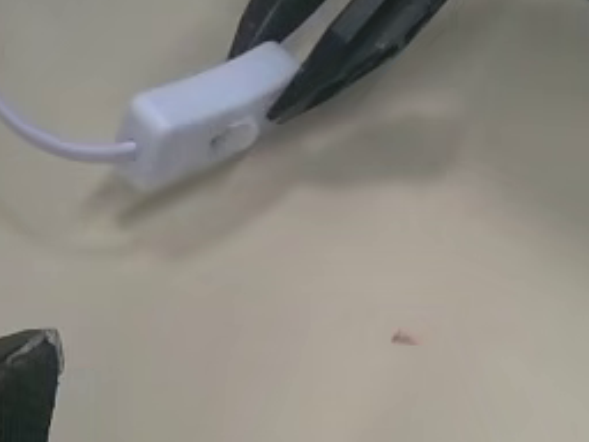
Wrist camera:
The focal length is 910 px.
[request] Looking at this photo, is point 578,275 or the switch at 205,118 farther from where the picture was taken? If something is missing from the image, reply None.
[reply] point 578,275
